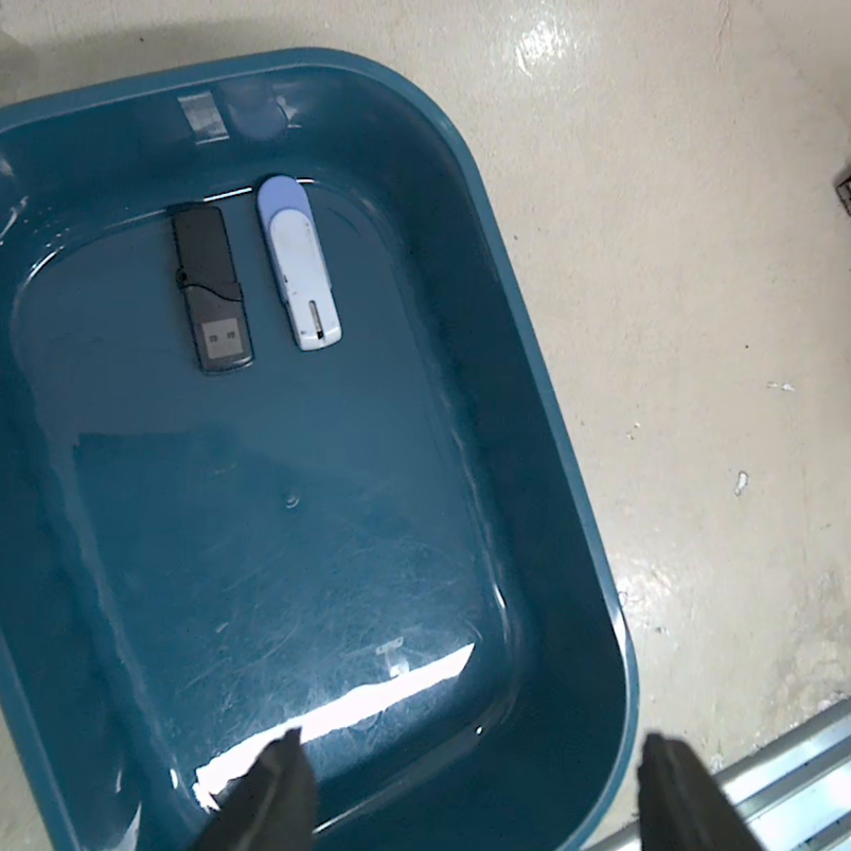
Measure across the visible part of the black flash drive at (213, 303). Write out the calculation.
Physical size ~ 5.5 cm
Edges: (189, 205), (229, 369)
Size in pixels = sqrt((229 - 189)**2 + (369 - 205)**2) = 169 px
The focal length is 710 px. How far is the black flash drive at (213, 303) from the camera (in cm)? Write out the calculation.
Distance from the camera = focal length * physical size / size in pixels = 710 * 5.5 / 169 = 23.1 cm
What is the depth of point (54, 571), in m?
0.21
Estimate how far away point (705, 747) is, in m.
0.31
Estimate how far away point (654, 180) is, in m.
0.33
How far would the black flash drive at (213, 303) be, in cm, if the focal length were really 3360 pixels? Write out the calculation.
Distance from the camera = focal length * physical size / size in pixels = 3360 * 5.5 / 169 = 109.3 cm
